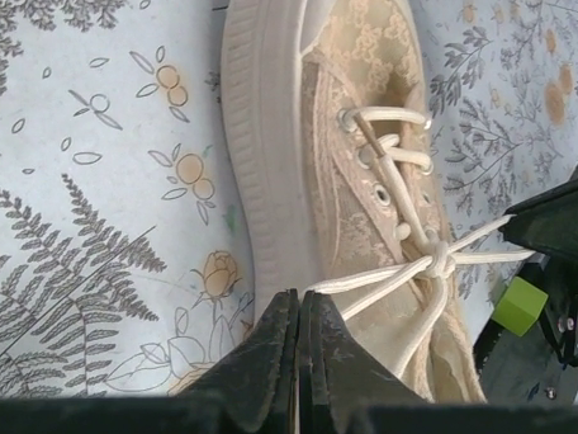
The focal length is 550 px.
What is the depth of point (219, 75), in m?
0.22
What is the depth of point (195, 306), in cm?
21.6
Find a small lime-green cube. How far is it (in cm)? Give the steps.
Pixel: (521, 306)
Edges: (505, 328), (534, 285)
Size in pixels = √((534 − 505)² + (328 − 285)²) = 52 px
True size ≈ 3.6 cm
Depth = focal length × true size / size in pixels = 550 × 3.6 / 52 = 38.1 cm
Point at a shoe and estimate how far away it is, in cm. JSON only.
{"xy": [323, 84], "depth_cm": 20.1}
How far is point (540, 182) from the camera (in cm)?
44.3
